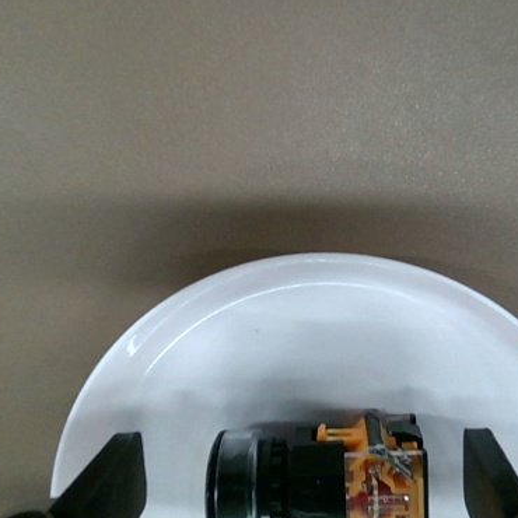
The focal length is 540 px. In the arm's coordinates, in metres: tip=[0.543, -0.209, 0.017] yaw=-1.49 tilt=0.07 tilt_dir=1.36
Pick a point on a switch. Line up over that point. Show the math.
Switch: pixel (315, 487)
Spot straight below the gripper: (311, 408)
Error right in the image: about 0.004 m
Error up in the image: about -0.014 m
Image right, in the arm's axes = (cos(yaw), sin(yaw)) = (cos(-1.49), sin(-1.49)) = (0.081, -0.997)
Image up, in the arm's axes = (-sin(yaw), cos(yaw)) = (0.997, 0.081)
Move = error right * image right + error up * image up = 0.004 * (0.081, -0.997) + (-0.014) * (0.997, 0.081) = (-0.014, -0.005) m
Goal = tip + move = (0.543, -0.209) + (-0.014, -0.005) = (0.529, -0.214) m
Distance to move = sqrt((-0.014)^2 + (-0.005)^2) = 0.015 m
Already lined up (within 0.02 m)? 0.015 < 0.02, so yes
